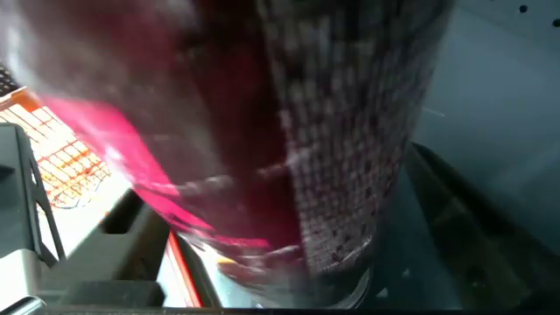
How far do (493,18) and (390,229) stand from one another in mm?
198

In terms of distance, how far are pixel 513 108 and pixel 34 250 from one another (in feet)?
1.369

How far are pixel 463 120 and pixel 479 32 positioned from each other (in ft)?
0.318

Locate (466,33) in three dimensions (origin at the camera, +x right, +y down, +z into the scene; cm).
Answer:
(16.6, -10.9, 25.1)

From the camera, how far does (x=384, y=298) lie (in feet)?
0.490

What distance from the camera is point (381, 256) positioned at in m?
0.160

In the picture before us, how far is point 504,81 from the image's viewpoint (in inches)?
8.56

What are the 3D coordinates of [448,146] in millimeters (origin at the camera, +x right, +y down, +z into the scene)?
(115, -8, 193)

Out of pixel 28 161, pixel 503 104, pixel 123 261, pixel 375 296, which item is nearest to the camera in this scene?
pixel 123 261

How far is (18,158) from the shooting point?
339 millimetres

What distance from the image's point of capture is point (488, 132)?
7.66 inches

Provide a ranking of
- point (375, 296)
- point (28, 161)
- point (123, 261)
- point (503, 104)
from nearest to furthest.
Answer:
point (123, 261), point (375, 296), point (503, 104), point (28, 161)

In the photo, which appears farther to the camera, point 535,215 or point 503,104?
point 503,104

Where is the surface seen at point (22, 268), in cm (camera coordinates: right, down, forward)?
(-22.7, 9.8, 25.3)

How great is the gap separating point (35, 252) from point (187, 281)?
20.5 centimetres

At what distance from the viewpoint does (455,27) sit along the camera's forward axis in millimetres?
257

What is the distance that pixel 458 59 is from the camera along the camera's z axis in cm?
23.8

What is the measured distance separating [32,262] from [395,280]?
30.6 cm

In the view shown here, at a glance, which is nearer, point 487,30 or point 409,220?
point 409,220

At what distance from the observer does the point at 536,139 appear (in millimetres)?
186

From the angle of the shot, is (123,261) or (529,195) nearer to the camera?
(123,261)

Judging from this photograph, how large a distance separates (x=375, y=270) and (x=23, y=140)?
0.439 m

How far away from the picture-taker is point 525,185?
171 millimetres
